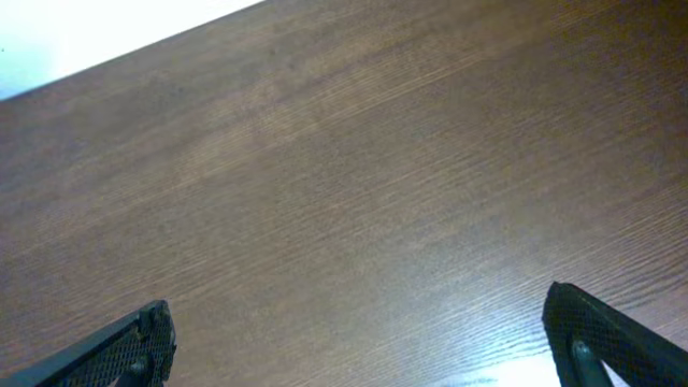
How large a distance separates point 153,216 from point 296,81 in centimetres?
18.7

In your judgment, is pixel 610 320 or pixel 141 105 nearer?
pixel 610 320

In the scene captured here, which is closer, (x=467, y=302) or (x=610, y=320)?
(x=610, y=320)

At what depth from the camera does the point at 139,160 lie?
32.9 cm

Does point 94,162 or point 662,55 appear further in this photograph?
point 662,55

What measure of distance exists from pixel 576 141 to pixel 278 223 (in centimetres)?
30.0

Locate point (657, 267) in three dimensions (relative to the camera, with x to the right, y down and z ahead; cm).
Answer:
(29.6, 7.0, 32.3)

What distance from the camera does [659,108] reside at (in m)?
0.347

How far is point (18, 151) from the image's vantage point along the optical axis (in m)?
0.328

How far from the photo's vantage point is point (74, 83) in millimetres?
339

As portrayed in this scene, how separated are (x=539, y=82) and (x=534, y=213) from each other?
13.3 cm

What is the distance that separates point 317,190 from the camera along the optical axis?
0.328m

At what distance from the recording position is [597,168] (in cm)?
33.6

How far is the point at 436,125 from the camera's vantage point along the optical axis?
340 millimetres

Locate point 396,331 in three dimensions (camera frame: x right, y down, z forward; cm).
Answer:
(4.9, 12.4, 31.0)

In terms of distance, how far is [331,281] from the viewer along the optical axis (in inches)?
12.43

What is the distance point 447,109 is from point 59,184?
1.237ft

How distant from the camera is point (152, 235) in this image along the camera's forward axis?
31.9cm

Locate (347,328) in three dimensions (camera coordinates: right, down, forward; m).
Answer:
(0.006, 0.121, 0.310)

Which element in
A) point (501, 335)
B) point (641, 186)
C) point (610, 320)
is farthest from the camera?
point (641, 186)

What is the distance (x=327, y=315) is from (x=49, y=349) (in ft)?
0.802

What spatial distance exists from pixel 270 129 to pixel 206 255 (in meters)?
0.131

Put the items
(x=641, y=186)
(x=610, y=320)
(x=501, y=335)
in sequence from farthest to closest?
(x=641, y=186)
(x=501, y=335)
(x=610, y=320)
